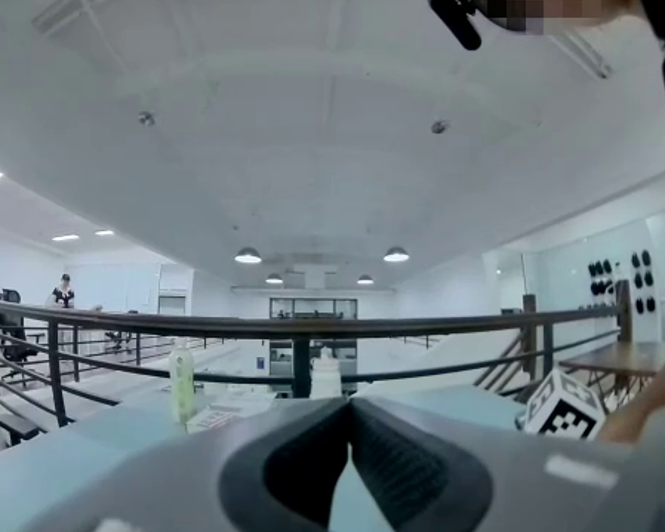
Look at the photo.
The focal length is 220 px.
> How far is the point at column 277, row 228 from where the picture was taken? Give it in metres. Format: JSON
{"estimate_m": 5.17}
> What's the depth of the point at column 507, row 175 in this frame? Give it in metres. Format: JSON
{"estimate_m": 2.70}
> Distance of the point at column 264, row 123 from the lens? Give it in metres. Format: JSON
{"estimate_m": 2.66}
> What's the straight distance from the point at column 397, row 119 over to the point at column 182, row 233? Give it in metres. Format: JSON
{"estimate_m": 3.97}
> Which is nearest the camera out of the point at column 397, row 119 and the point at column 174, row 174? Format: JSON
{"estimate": "point at column 397, row 119"}
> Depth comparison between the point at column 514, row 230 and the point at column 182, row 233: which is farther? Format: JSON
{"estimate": "point at column 182, row 233"}
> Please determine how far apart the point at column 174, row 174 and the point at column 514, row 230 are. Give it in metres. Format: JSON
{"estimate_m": 5.37}
